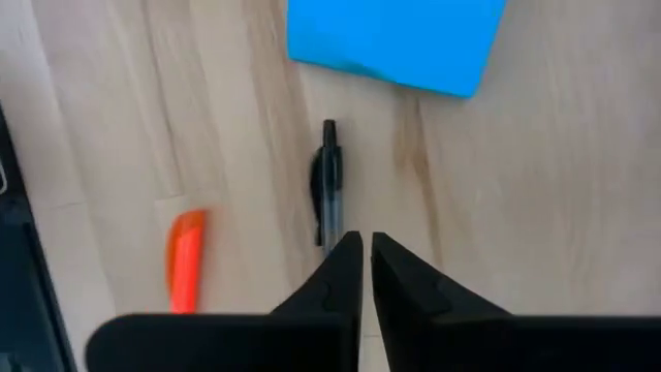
Operator: What's the camera's distance to the spot at pixel <282, 124>? Use mm.
Robot: 152 millimeters
Operator: What's the camera's distance to the spot at pixel <201, 177>? Use mm.
Robot: 167 millimeters
Operator: What's the 3D distance the spot at pixel <166, 282> to the spot at pixel <201, 177>? Use mm.
Robot: 64 millimeters
Operator: Let me know the depth of the spot at pixel <303, 93>. Use mm.
Robot: 147 millimeters
Operator: The spot at pixel <166, 282> nearer to the lens than the spot at pixel <301, 141>? Write 1 for yes and 0 for no.
Robot: 0
Operator: What depth would a depth sensor at the camera report for the spot at pixel <540, 43>? Use mm.
Robot: 122 millimeters
Operator: From this vantage point, how far off is the spot at pixel <608, 89>? Use mm.
Robot: 119 millimeters
